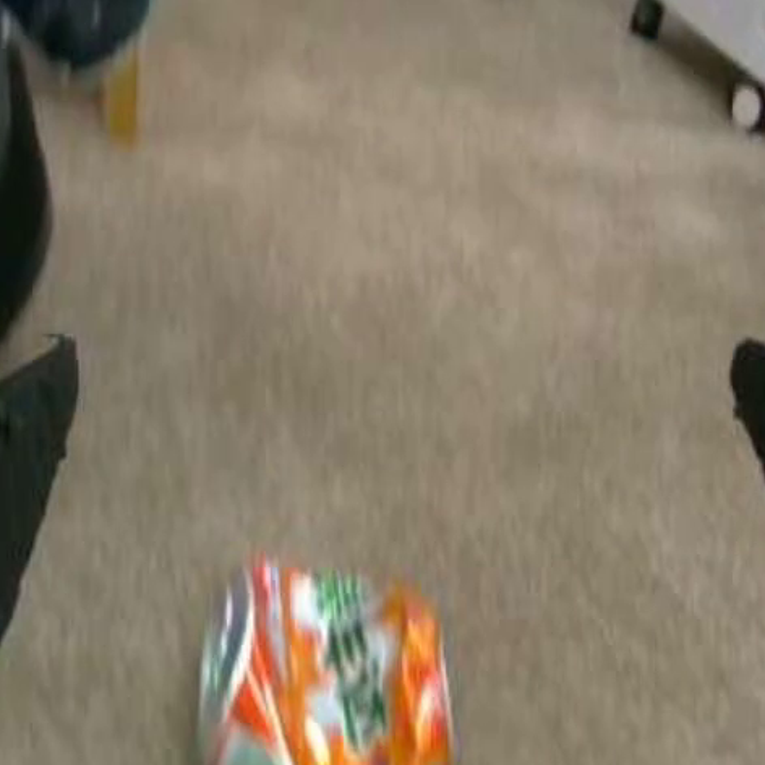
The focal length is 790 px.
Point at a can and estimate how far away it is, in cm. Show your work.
Location: (328, 697)
Endpoints: (199, 683), (453, 727)
Apparent span = √((453 − 199)² + (727 − 683)²) = 258 px
Actual span ≈ 10.3 cm
Distance = focal length × actual span ÷ apparent span = 790 × 10.3 ÷ 258 = 31.5 cm
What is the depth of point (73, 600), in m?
0.36
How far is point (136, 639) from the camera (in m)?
0.35
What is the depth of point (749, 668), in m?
0.41
